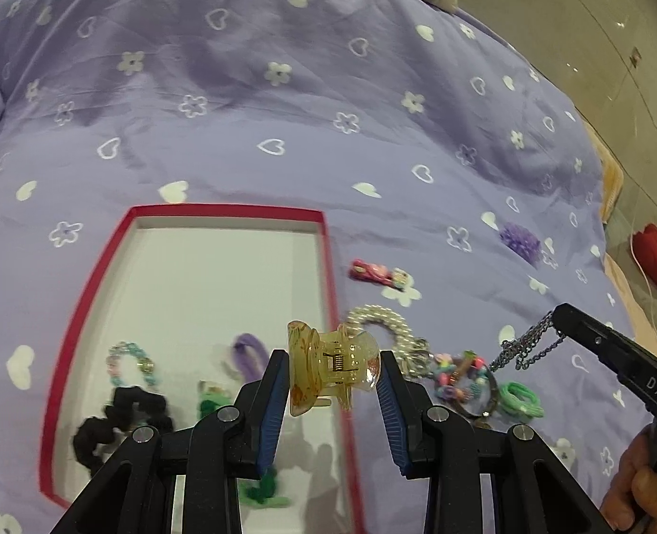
Out of the scrunchie near (x=117, y=416) and the bedspread near (x=297, y=114), which is closer in? Answer in JSON. -> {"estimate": "scrunchie"}
distance camera the point at (x=386, y=491)
In centimeters, please. Answer in JSON. -> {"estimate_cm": 15.1}
Depth estimate for the point at (x=107, y=360), please. In centimeters, please. Answer in JSON. -> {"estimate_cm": 17.3}
Is it the point at (x=260, y=177) or the tray near (x=232, y=212) that's farther from the camera? Answer in JSON. -> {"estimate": "point at (x=260, y=177)"}
Are the camera and the point at (x=452, y=274) separated by more than 80 cm? Answer in JSON. -> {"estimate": false}
How far from the camera would you say the point at (x=479, y=325) is, in centimeters? Answer in JSON. -> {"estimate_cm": 28.4}
